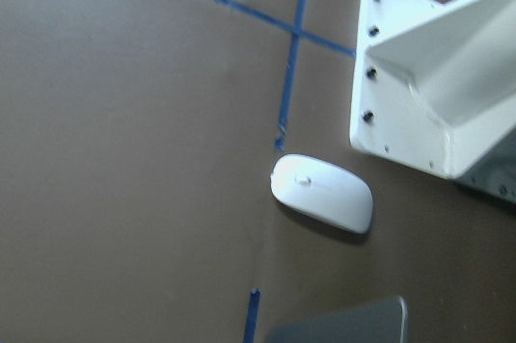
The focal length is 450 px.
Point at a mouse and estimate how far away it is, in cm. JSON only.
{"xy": [312, 185], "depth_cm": 43.2}
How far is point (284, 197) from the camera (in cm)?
42.7
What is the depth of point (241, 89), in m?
0.465
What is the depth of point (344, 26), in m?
0.531
